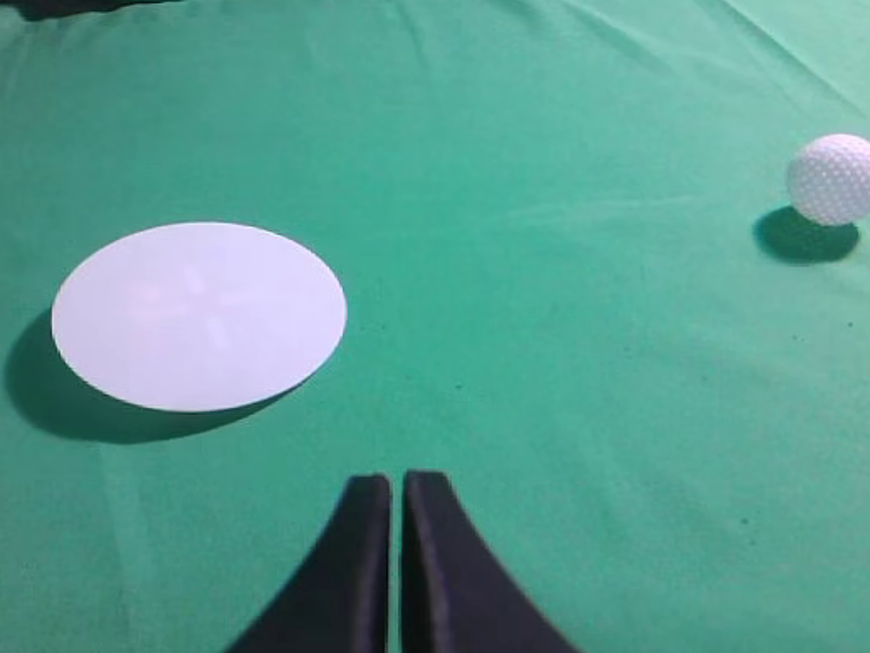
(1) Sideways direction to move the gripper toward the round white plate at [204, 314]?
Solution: left
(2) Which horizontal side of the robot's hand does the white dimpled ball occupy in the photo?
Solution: right
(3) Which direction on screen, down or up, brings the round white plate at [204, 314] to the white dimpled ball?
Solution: up
